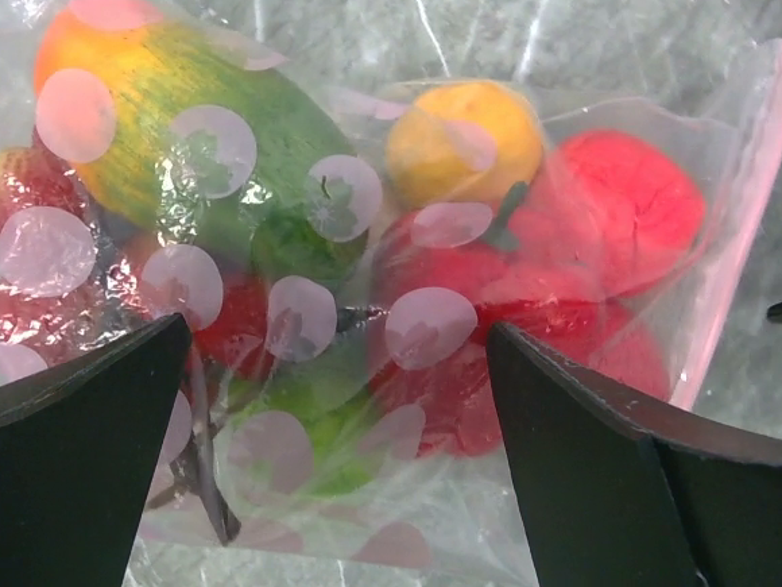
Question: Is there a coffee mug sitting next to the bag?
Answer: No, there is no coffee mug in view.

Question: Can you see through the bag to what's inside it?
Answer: Yes, it's see-through.

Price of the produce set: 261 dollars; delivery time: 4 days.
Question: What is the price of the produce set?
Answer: 261 dollars

Question: is the gripper right of the yellow-orange fruit at 464,143
Yes or no?
Answer: no

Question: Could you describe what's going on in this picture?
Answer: A clear plastic bag with pale pink dots lies on a grey, marble-like surface, filled with what look like toy fruits and vegetables in red, green, yellow and orange. Two dark gripper fingers reach in from the bottom of the view.

